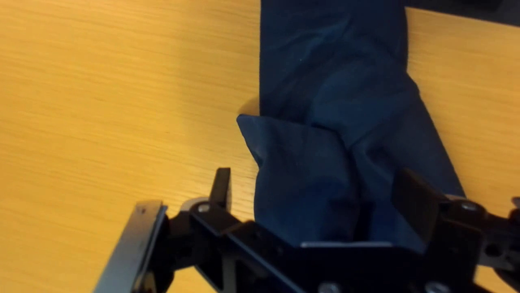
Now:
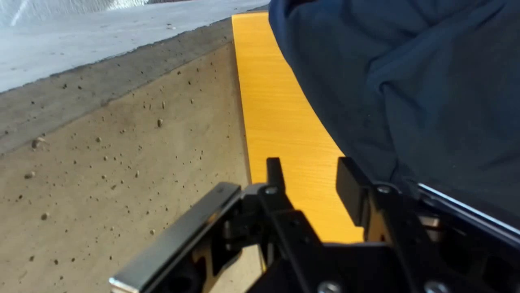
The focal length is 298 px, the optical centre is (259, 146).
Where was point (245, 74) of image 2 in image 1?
out of view
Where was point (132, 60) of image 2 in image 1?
out of view
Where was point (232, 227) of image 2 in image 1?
on the gripper
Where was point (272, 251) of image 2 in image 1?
on the gripper
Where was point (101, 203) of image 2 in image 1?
out of view
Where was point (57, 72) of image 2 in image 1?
out of view
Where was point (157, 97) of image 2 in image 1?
out of view
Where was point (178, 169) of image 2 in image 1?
out of view
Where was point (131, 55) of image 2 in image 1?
out of view
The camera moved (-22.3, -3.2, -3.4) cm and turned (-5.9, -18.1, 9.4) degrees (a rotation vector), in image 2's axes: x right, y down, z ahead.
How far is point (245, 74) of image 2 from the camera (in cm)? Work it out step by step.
Match in image 1: out of view, so can't triangulate
Depth ~ 38.6 cm
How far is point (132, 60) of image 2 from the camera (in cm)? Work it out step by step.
Match in image 1: out of view, so can't triangulate
Depth ~ 23.3 cm
